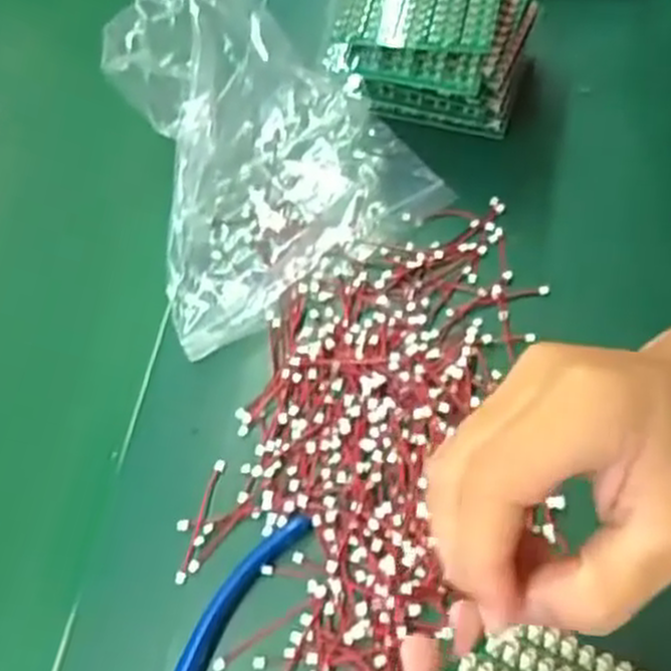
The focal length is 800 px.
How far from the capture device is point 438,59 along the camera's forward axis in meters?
0.415

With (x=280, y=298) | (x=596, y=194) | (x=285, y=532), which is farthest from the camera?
(x=596, y=194)

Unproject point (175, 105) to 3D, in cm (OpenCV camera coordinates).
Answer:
(-9.5, -14.1, 48.7)

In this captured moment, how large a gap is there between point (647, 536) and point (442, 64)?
0.912 ft

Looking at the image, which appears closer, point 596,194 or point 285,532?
point 285,532

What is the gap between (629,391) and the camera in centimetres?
22.5

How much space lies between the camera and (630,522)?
235 mm

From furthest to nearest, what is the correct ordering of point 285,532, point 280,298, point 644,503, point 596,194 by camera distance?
point 596,194
point 280,298
point 285,532
point 644,503

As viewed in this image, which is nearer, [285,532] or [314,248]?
[285,532]

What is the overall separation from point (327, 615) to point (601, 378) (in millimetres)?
216

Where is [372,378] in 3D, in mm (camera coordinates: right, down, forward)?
(21, 19, 423)

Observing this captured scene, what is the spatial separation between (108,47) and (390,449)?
290 millimetres

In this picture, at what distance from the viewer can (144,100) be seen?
478 millimetres

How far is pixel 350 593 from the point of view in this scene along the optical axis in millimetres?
393

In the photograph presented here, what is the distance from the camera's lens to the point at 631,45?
1.664 ft

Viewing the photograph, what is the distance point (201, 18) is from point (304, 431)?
245mm

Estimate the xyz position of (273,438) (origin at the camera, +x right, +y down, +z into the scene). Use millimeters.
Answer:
(-28, 49, 429)

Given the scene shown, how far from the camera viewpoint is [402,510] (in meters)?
0.403

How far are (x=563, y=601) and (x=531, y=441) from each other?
0.049m

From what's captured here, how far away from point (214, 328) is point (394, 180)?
140 millimetres

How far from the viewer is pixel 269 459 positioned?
16.72 inches

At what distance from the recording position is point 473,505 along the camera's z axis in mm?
225

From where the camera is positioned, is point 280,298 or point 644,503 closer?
point 644,503
